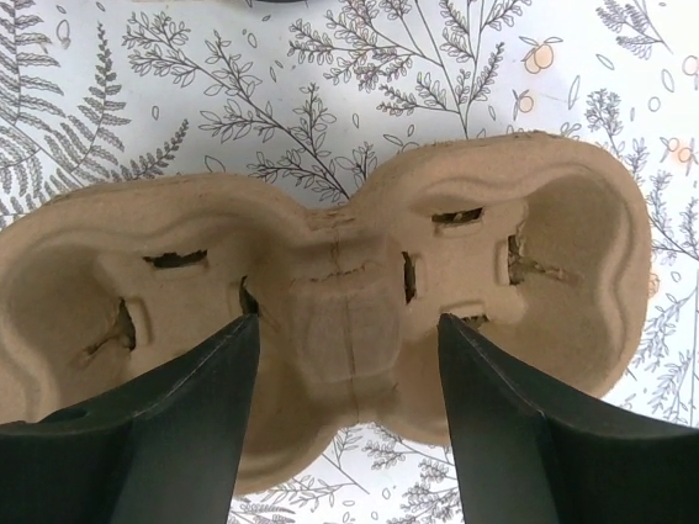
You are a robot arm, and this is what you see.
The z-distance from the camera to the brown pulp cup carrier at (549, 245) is 181 millimeters.
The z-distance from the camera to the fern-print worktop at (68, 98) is 180 millimeters.
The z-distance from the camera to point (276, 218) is 141 millimeters.
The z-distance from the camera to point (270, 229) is 144 millimeters.
